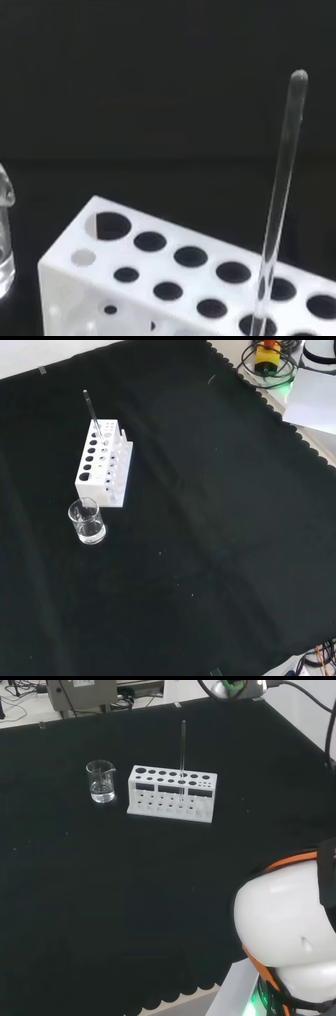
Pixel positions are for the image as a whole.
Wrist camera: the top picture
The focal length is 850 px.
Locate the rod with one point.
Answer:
(276,235)

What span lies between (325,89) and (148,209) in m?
0.245

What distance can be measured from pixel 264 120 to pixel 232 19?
18.8cm

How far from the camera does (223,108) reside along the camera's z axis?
2.663 feet

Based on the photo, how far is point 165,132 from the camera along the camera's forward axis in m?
0.780

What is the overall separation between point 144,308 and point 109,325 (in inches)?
1.32

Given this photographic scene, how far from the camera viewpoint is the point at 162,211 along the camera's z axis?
2.288 ft

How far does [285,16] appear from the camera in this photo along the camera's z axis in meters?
0.950

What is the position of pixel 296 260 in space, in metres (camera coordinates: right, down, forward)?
(0.097, 0.070, 0.660)

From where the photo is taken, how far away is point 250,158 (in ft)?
2.474

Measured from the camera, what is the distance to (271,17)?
37.26 inches

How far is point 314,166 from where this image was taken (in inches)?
29.46

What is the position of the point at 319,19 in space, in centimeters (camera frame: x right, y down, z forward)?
(16.5, -16.3, 94.6)

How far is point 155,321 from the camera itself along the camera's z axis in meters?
0.512

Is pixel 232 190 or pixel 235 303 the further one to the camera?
pixel 232 190

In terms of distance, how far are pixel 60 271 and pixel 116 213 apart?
2.49 inches

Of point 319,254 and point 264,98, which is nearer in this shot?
point 319,254
